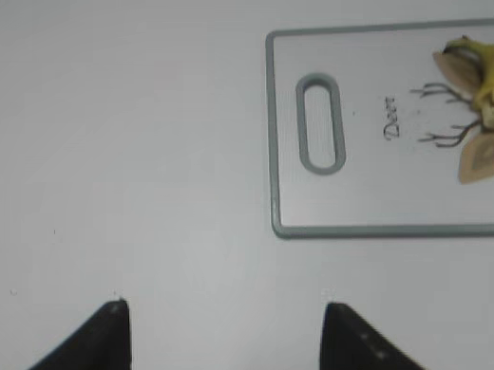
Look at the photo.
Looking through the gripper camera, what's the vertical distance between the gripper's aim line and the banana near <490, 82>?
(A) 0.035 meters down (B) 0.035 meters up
(B) 0.035 meters up
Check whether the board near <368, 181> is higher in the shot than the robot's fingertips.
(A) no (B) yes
(B) yes
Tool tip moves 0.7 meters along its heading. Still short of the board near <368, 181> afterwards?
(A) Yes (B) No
(B) No
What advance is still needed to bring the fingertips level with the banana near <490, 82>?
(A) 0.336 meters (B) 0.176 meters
(A) 0.336 meters
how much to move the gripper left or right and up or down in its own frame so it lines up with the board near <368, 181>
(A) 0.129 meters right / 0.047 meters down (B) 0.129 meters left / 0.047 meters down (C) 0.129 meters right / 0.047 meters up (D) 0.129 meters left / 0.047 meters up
(A) 0.129 meters right / 0.047 meters down
